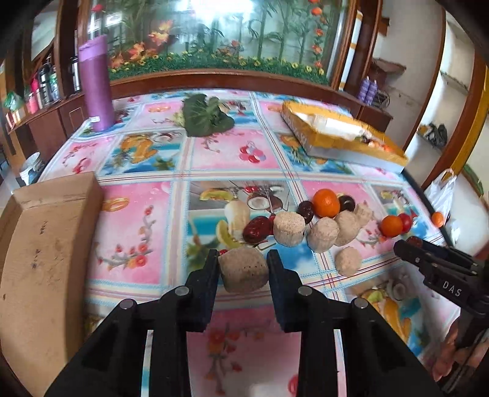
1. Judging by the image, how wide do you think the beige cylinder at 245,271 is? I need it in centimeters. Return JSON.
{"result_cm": 2.7}
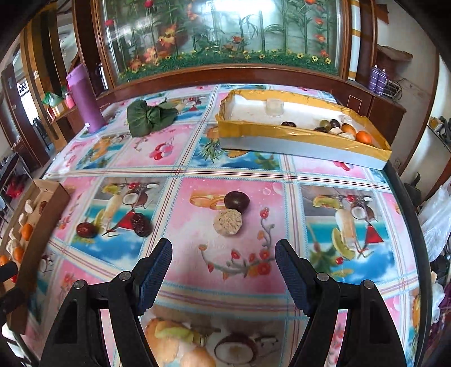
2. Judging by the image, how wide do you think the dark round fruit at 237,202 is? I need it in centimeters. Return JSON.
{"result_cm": 2.5}
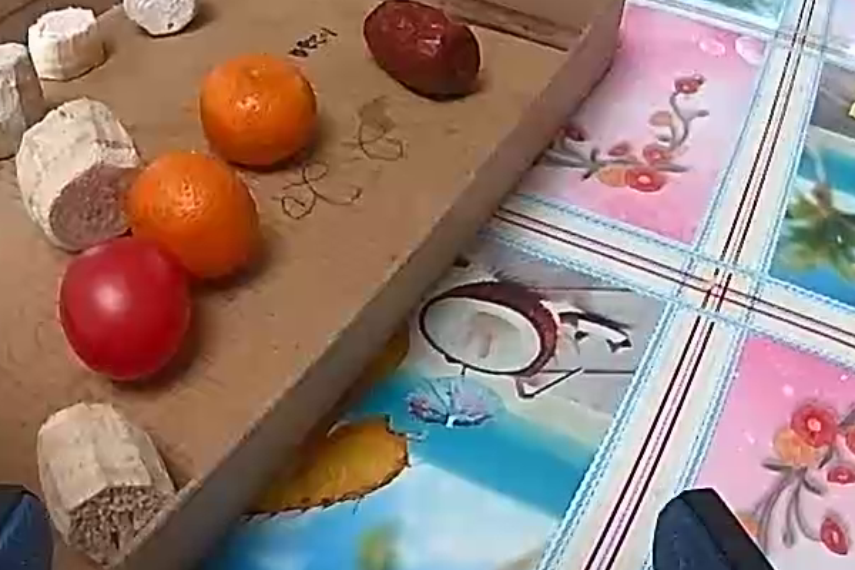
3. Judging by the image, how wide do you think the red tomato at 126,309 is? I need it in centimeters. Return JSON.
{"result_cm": 3.0}
